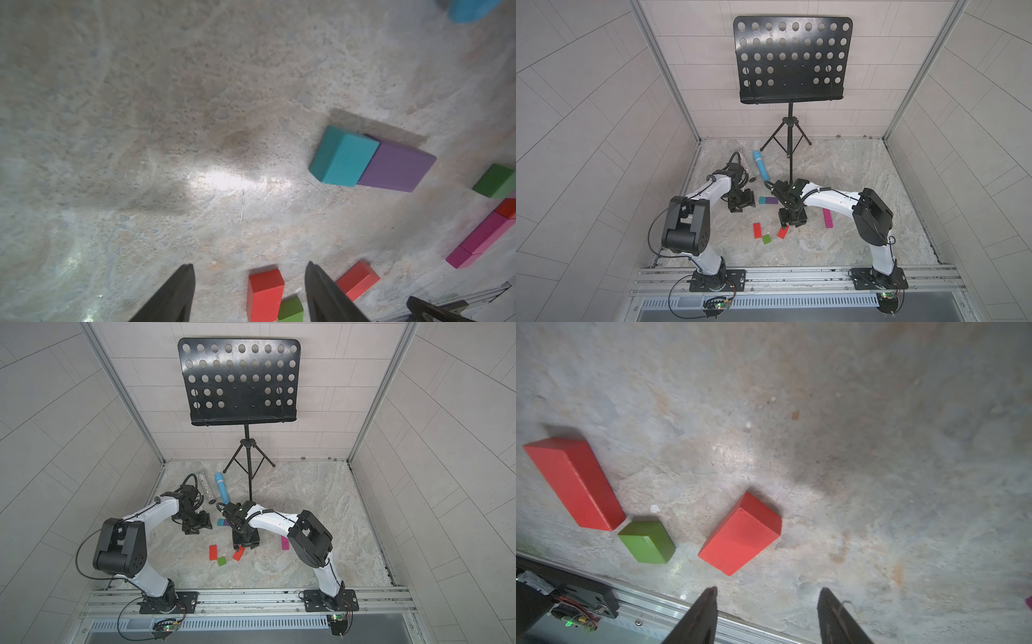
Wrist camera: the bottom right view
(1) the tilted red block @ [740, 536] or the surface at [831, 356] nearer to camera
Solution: The surface at [831, 356].
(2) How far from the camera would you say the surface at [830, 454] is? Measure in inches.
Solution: Roughly 3.8 inches.
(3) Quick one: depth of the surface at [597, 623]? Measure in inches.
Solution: Estimated at 10.2 inches.
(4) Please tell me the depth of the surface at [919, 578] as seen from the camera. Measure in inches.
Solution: The surface at [919, 578] sits about 5.0 inches away.
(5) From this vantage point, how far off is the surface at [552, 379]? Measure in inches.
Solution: Depth: 3.9 inches.
